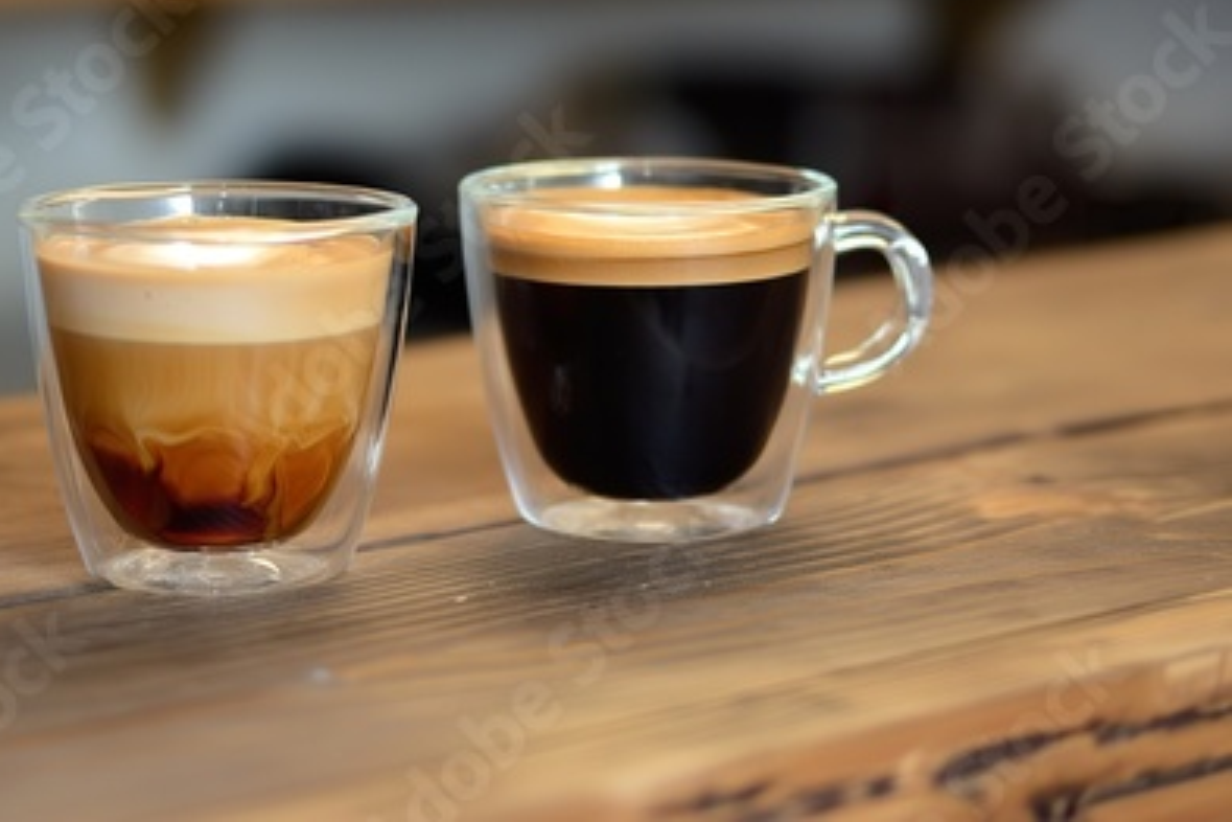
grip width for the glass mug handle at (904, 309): 2.3 cm
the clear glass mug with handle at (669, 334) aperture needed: 9.2 cm
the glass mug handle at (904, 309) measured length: 3.4 cm
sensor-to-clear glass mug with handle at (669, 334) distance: 75.9 cm
